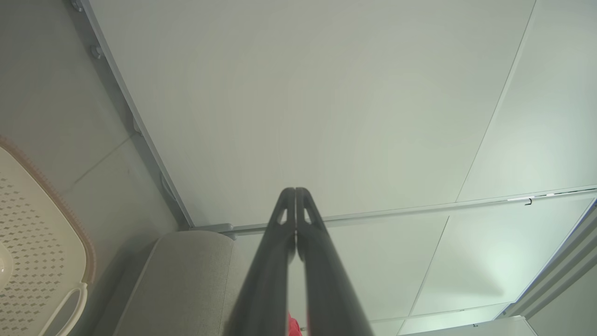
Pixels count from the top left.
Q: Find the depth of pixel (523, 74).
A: 0.66 m from the camera.
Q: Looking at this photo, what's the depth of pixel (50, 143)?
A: Somewhere near 0.48 m.
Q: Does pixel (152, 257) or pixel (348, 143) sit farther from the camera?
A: My answer is pixel (348, 143).
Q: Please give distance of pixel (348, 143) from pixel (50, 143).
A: Estimated: 0.78 m.
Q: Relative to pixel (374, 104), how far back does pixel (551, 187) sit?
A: I'd say 0.24 m.
